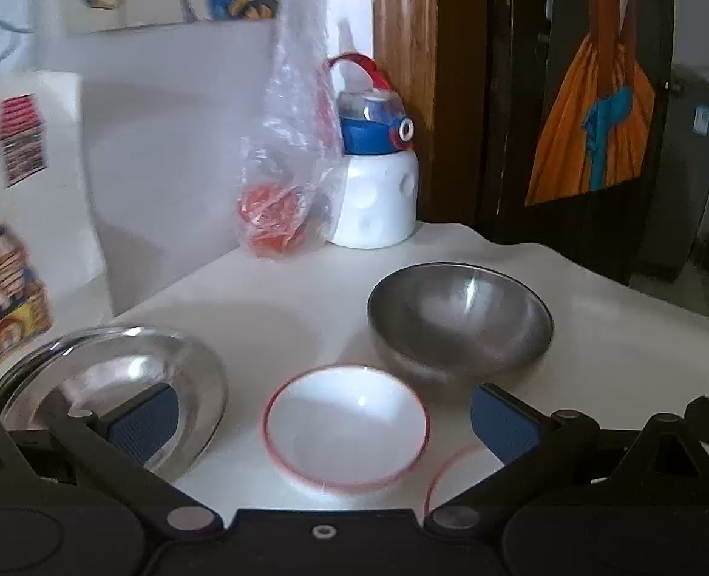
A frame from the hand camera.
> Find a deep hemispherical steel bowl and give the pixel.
<459, 325>
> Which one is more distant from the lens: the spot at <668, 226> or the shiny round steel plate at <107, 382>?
The spot at <668, 226> is more distant.
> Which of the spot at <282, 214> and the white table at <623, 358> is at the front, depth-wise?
Looks like the white table at <623, 358>.
